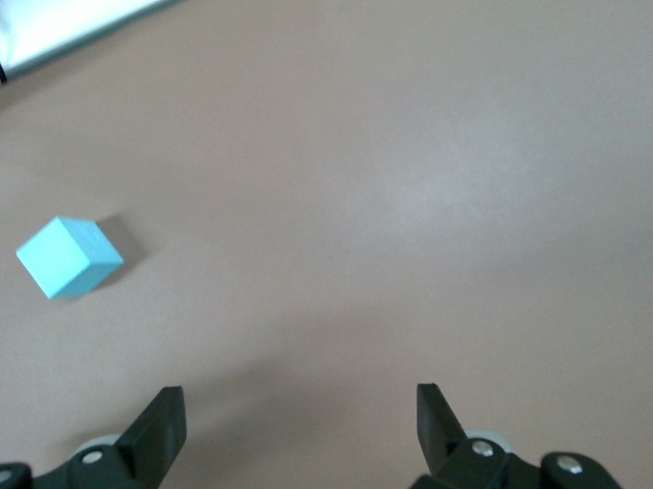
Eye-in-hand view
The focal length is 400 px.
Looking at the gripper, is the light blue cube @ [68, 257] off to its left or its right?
left
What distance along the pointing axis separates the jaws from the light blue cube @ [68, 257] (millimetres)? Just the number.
230
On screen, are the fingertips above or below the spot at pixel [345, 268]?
below
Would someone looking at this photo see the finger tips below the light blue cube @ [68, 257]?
yes
